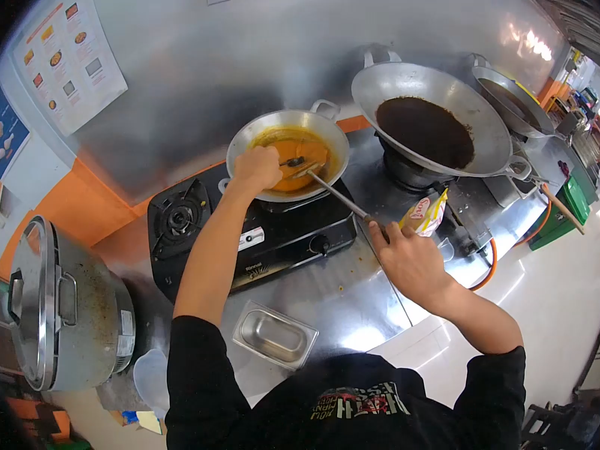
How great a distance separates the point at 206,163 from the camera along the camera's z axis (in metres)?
0.80

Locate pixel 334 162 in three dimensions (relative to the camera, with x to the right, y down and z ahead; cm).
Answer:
(8.3, -15.4, 54.4)

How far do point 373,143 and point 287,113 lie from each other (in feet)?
1.33

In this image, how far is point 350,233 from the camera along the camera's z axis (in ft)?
1.91

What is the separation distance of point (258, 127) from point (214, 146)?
29.9 cm

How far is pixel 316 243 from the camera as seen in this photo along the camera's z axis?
571 millimetres

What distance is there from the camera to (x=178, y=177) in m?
0.76

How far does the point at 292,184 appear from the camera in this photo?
55.4 centimetres

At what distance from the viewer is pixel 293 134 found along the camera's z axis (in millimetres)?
610

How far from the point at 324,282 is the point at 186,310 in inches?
15.68

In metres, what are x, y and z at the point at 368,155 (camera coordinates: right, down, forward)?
(0.271, -0.276, 0.858)

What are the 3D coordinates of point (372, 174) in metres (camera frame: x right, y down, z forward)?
(0.282, -0.199, 0.864)

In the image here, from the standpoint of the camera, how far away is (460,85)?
1.767ft

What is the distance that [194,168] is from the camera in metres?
0.77

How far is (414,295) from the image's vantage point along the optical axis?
0.26 m
